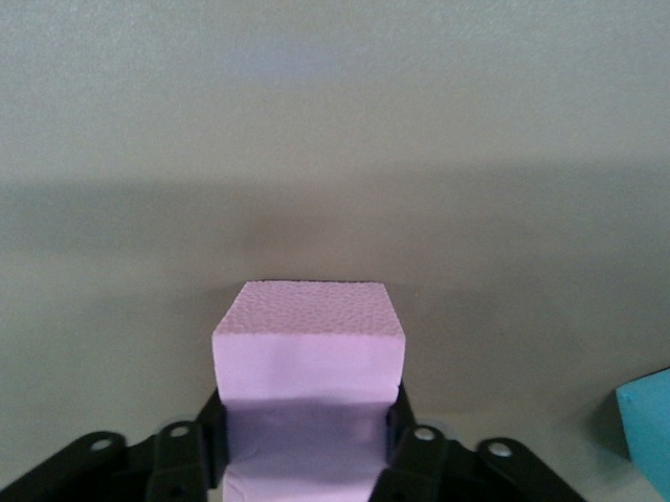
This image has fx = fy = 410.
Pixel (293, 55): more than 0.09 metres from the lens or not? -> yes
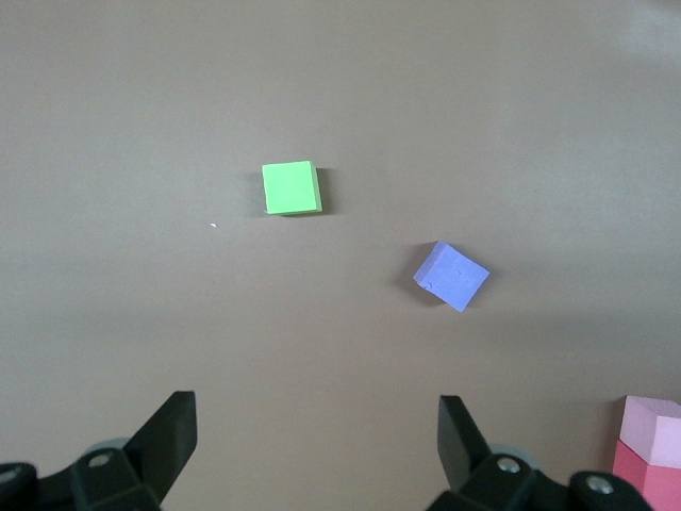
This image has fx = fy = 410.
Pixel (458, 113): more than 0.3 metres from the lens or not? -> yes
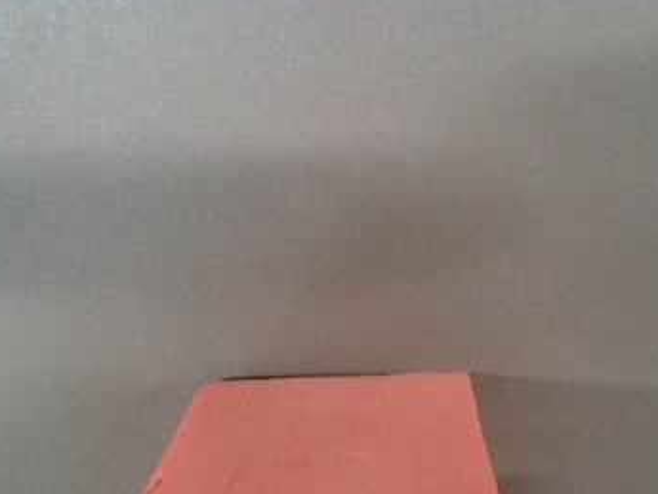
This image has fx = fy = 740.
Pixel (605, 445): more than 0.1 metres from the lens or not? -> yes
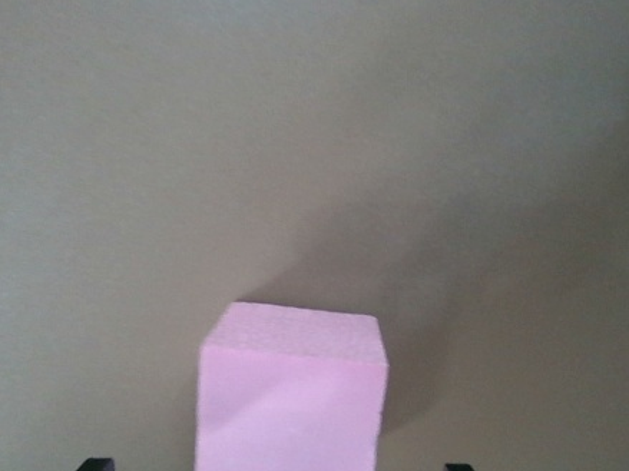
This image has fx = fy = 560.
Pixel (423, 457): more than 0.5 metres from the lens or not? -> no
